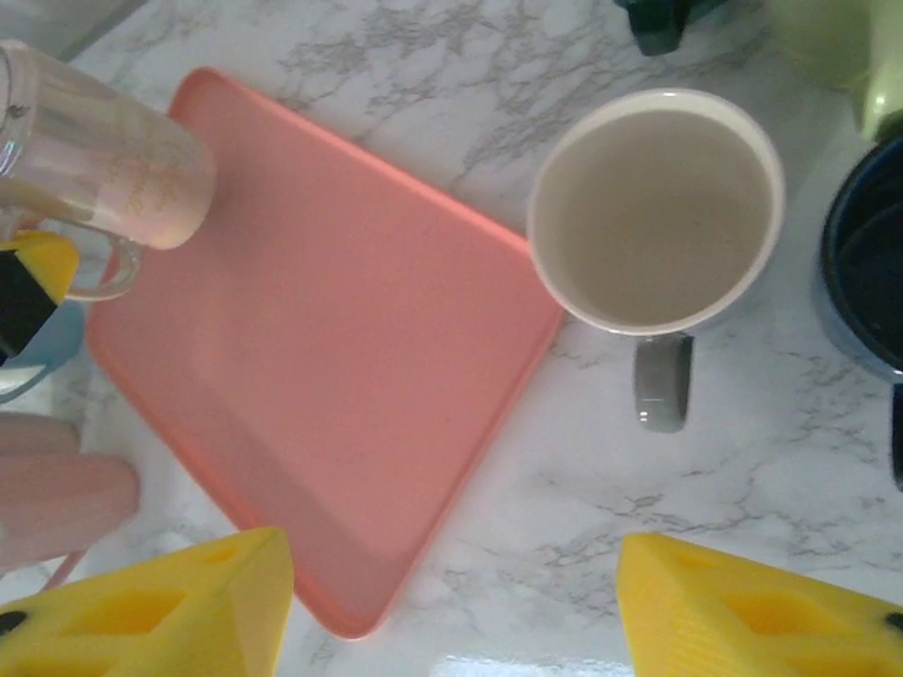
The grey handle seen at <662, 384> right of the gripper?
Yes.
Along the approach vector, what's the offset from the TCP to the grey handle seen at <662, 384>? I need it in cm. No need to be exact.
Approximately 10 cm.
